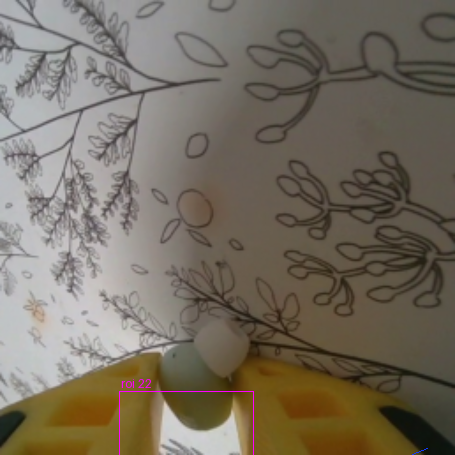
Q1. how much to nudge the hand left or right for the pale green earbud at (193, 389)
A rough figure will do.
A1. About 2 millimeters left.

